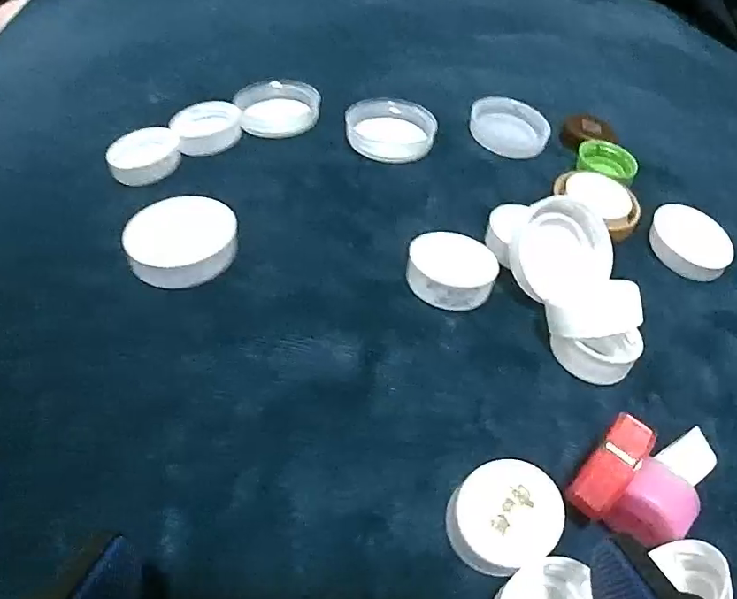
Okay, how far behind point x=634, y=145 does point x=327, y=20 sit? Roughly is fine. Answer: About 78 millimeters further away.
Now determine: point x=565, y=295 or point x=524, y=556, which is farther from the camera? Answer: It would be point x=565, y=295.
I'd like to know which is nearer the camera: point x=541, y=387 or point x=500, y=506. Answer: Should be point x=500, y=506.
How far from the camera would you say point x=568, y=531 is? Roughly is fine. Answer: Around 133 millimeters.
